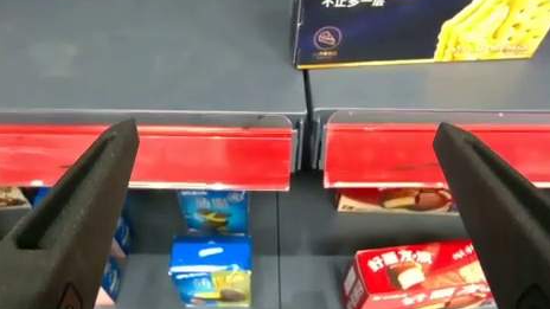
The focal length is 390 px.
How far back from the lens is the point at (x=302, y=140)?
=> The point at (x=302, y=140) sits about 23.2 centimetres away.
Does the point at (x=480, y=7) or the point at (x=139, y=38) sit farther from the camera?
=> The point at (x=139, y=38) is more distant.
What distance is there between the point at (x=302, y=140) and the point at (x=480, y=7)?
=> I'd say 12.5 centimetres.
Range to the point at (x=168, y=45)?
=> Depth: 26.5 centimetres.
